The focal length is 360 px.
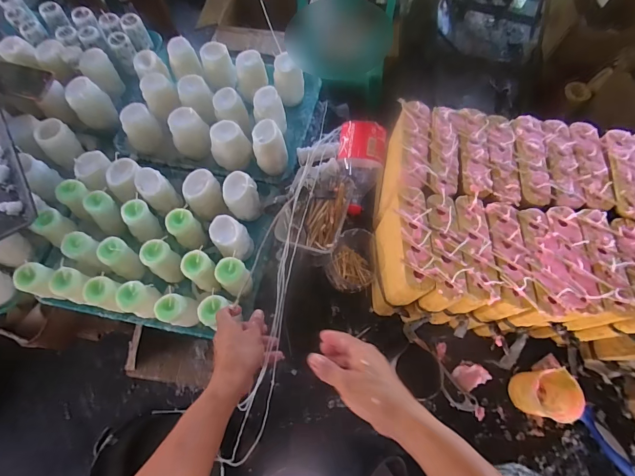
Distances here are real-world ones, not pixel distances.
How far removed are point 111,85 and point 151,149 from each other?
8.45 inches

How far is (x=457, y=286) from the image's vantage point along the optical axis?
498 millimetres

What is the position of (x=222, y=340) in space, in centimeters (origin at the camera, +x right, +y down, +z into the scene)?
(-13.4, 14.6, 51.0)

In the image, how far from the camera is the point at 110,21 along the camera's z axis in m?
0.870

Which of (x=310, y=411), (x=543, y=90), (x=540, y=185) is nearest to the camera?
(x=540, y=185)

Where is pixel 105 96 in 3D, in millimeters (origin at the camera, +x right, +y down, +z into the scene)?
(-490, -328, 830)

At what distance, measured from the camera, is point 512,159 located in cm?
57.5

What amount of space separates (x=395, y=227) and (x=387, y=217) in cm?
6.4

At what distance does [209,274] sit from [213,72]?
0.498 metres

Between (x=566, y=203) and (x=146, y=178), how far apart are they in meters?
0.746

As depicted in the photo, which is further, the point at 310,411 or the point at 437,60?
the point at 437,60

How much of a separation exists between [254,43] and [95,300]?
139.1 cm

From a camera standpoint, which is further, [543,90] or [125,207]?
[543,90]

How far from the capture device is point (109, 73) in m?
0.865

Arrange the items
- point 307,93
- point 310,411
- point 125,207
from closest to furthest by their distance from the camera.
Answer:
point 310,411 → point 125,207 → point 307,93

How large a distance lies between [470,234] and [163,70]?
0.770 metres

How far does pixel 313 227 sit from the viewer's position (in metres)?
0.683

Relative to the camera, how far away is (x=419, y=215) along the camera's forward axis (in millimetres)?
533

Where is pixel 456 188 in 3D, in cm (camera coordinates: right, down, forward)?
(21.5, -7.8, 55.5)

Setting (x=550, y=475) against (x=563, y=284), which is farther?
(x=550, y=475)

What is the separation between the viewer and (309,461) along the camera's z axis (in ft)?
1.951

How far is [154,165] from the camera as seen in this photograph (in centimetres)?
83.9

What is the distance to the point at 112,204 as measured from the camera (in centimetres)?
71.3
